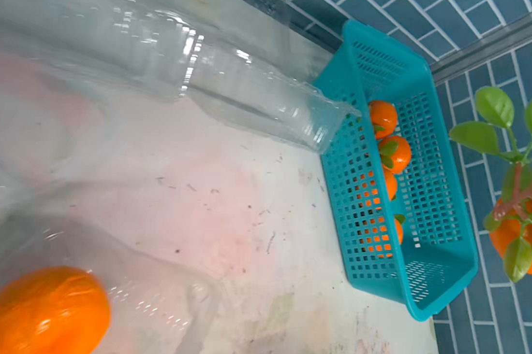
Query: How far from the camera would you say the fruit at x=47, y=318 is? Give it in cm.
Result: approx. 17.9 cm
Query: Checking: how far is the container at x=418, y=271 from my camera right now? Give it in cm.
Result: approx. 51.8 cm
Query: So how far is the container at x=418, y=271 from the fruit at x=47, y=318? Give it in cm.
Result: approx. 47.3 cm
